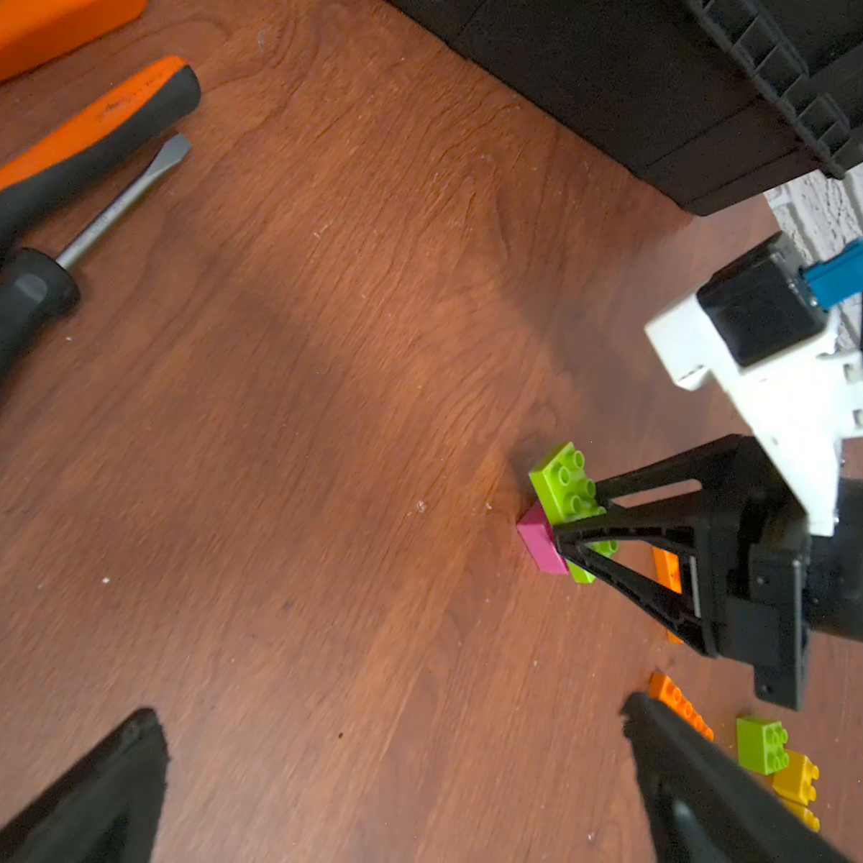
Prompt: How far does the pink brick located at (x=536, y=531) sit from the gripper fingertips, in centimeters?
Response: 18.6 cm

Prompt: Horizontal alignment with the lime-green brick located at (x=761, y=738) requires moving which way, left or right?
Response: Right

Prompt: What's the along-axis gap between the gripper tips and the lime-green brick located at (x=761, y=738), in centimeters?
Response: 16.8 cm

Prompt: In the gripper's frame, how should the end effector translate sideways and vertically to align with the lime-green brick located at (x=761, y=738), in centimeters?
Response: Right 27.0 cm, down 25.9 cm

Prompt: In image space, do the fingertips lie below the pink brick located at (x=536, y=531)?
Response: Yes

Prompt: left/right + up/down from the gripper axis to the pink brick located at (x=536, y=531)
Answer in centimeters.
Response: Right 7.3 cm, down 7.2 cm

